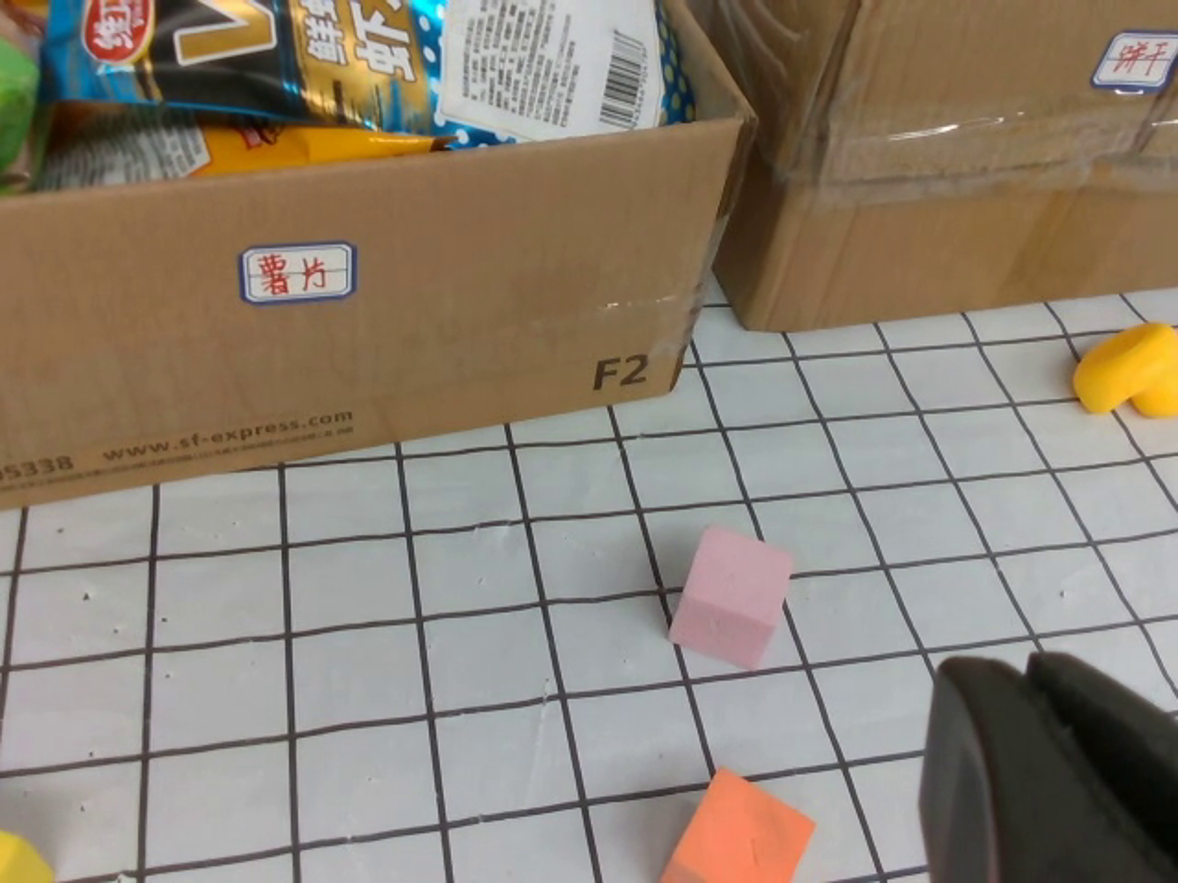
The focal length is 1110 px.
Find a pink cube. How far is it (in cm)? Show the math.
Position in the image: (733, 593)
Edges: (714, 658), (754, 539)
Span in the image = √((754 − 714)² + (658 − 539)²) = 126 px
True span ≈ 4.7 cm
Depth = focal length × true span / span in the image = 1110 × 4.7 / 126 = 41.4 cm
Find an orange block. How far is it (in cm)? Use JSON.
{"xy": [746, 837], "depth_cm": 34.0}
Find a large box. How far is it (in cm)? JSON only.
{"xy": [963, 155], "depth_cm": 45.9}
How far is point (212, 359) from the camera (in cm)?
39.3
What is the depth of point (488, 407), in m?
0.466
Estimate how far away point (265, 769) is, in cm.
37.3
